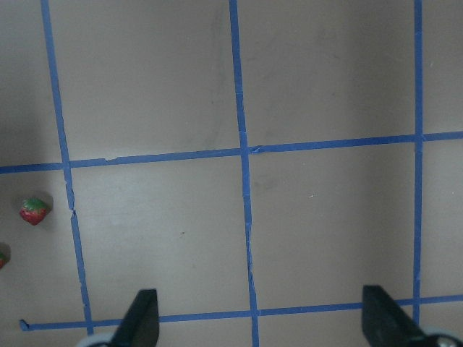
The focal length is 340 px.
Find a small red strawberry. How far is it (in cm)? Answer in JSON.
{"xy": [34, 210], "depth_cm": 44.1}
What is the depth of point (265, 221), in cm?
47.0
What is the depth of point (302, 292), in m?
0.485
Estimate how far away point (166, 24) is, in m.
0.435
